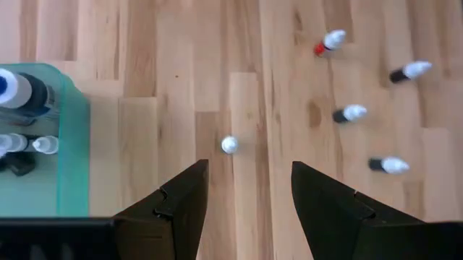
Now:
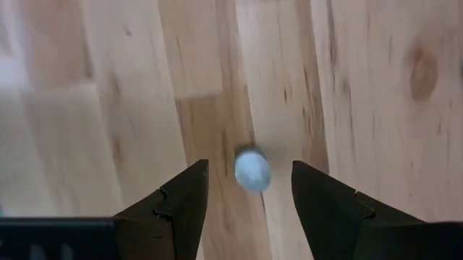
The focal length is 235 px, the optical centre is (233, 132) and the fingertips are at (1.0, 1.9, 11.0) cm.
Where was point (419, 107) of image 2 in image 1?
[314, 131]
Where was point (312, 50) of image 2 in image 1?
[263, 98]
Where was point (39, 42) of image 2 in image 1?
[133, 75]
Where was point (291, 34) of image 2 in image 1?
[254, 89]
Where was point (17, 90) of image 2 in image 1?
[116, 97]
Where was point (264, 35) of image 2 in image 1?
[241, 87]
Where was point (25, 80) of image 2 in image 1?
[121, 92]
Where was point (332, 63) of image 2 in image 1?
[272, 105]
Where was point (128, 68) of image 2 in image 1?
[174, 94]
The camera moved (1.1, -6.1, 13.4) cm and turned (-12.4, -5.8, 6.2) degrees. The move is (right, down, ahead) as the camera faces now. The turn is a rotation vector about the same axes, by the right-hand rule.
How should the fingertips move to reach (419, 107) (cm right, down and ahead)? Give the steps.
Match in image 1: (314, 131)
Lens distortion: small
Without the rotation = (314, 131) rotated by (12.4, 5.8, -6.2) degrees = (341, 67)
Disparity in x = 341 − 419 = -78 px
Pixels from centre = 341 − 233 = 108 px
Depth = (focal length × move right − pixels from centre × move ahead) / disparity = (235 × 1.1 − 108 × 13.4) / (-78) = (258.5 − 1447.2) / (-78) = -1188.7 / (-78) = 15.2 cm
Right of the camera ≈ 12.2 cm
Down from the camera ≈ -1.6 cm
Offset = (right, down, depth) − fingertips = (12.2, -1.6, 15.2) − (1.0, 1.9, 11.0) = (11.2, -3.5, 4.2) cm
Is that point where the fingertips would close? no
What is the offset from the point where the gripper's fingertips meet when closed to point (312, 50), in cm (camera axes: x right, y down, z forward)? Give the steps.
Match in image 1: (263, 98)
Lens distortion: small
Without the rotation = (263, 98) rotated by (12.4, 5.8, -6.2) degrees = (283, 38)
Disparity in x = 283 − 312 = -29 px
Pixels from centre = 283 − 233 = 50 px
Depth = (focal length × move right − pixels from centre × move ahead) / disparity = (235 × 1.1 − 50 × 13.4) / (-29) = (258.5 − 670) / (-29) = -411.5 / (-29) = 14.2 cm
Right of the camera = (x − centre x) × depth / focal length = (312 − 233) × 14.2 / 235 = 4.8 cm
Down from the camera = (y − centre y) × depth / focal length = (50 − 132) × 14.2 / 235 = -5.0 cm
Offset = (right, down, depth) − fingertips = (4.8, -5.0, 14.2) − (1.0, 1.9, 11.0) = (3.8, -6.9, 3.2) cm
Is that point where the fingertips would close? no
